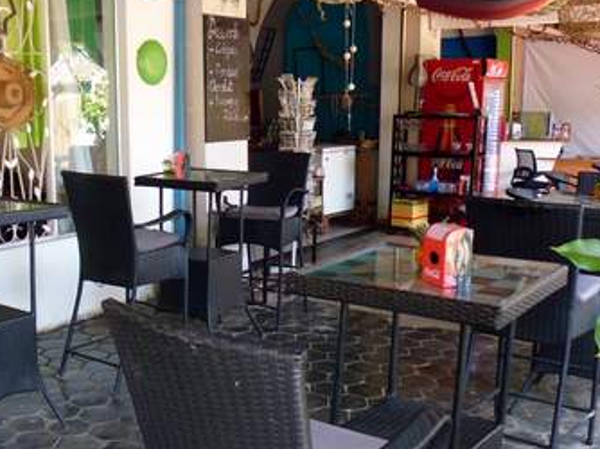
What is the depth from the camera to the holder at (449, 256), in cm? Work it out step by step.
Opposite edges: (445, 222), (445, 289)
Actual size across the view ≈ 18.0 cm
Size in the image = 289 − 222 = 67 px
Focal length ≈ 750 px
Depth = focal length × actual size / size in the image = 750 × 18.0 / 67 = 201.5 cm
